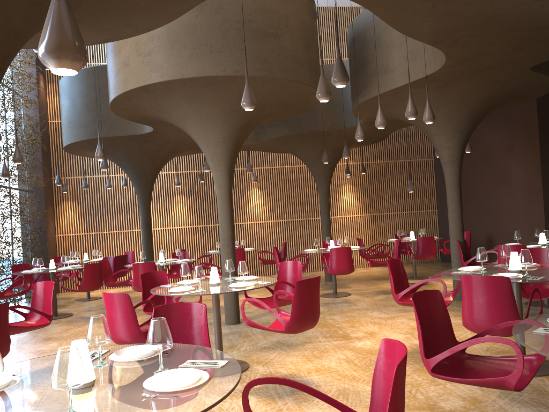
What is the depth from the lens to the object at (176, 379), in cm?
242.5
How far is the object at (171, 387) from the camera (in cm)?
242.5
